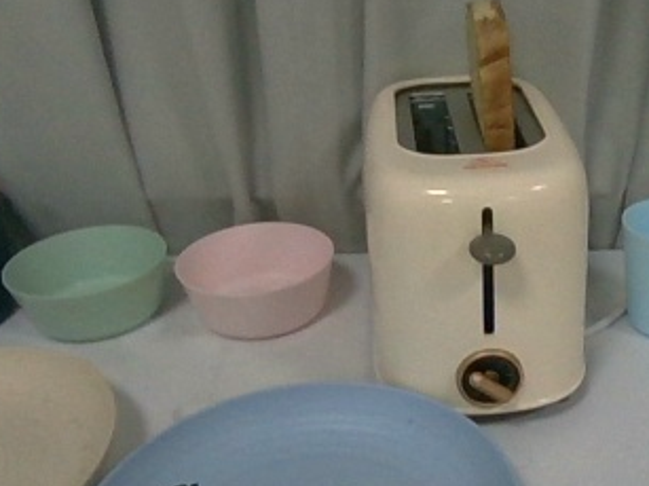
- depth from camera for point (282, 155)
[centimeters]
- Approximately 67.1 cm
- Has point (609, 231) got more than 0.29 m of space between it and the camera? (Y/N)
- Y
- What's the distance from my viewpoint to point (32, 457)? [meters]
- Approximately 0.515 m
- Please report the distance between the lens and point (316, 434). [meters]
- Approximately 0.502 m
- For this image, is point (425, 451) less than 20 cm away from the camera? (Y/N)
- N
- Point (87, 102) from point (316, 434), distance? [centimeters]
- Approximately 32.9 cm
